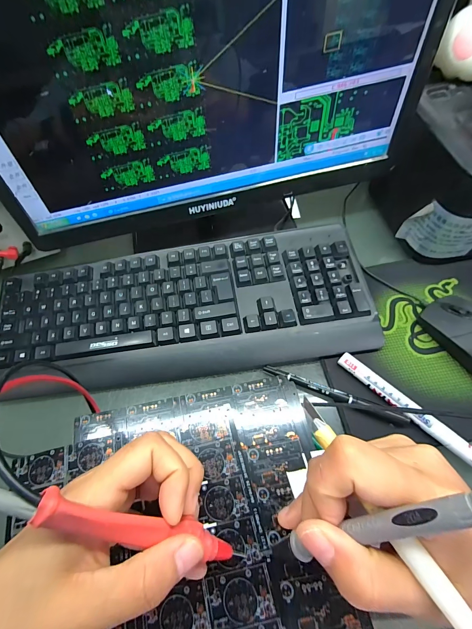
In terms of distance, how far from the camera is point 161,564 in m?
0.123

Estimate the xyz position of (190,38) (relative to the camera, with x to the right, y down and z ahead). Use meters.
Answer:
(-0.039, -0.220, 0.239)

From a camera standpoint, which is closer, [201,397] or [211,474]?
[211,474]

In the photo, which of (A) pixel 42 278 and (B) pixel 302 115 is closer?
(B) pixel 302 115

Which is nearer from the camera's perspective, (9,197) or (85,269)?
(9,197)

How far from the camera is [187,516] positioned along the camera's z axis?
151 millimetres

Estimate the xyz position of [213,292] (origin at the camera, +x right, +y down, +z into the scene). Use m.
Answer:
(-0.029, -0.024, 0.337)

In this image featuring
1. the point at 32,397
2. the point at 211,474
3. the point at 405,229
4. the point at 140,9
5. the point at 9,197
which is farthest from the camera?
the point at 405,229

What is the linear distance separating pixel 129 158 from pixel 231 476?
12.01 inches

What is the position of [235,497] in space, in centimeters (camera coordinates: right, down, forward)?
(-0.2, 12.0, 18.8)

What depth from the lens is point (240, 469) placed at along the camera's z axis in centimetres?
19.7

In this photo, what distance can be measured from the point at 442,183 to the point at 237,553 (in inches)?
15.28

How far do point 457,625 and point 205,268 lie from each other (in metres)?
0.312

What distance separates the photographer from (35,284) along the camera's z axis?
13.46 inches

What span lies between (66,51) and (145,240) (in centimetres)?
21.9

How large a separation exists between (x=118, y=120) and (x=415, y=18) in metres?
0.265

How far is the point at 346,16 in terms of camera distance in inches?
10.15

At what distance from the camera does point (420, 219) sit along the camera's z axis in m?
0.367

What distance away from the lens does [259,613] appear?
15.9 cm

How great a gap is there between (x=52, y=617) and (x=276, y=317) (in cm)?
27.6

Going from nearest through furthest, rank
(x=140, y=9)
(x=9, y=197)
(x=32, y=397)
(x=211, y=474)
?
(x=211, y=474) < (x=140, y=9) < (x=9, y=197) < (x=32, y=397)

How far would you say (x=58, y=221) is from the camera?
32.2cm

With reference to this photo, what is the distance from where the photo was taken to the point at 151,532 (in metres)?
0.131
